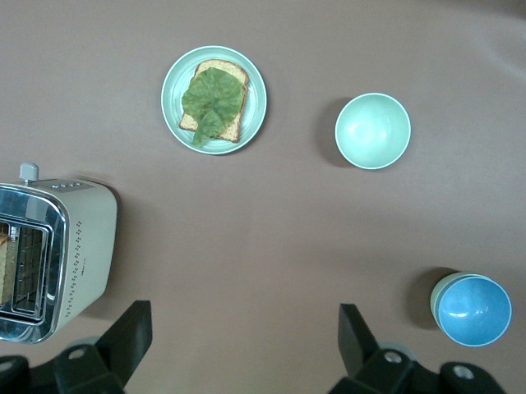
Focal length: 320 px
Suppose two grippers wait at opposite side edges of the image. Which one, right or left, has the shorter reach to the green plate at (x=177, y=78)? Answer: left
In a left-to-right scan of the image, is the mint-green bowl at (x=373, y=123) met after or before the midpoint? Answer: after
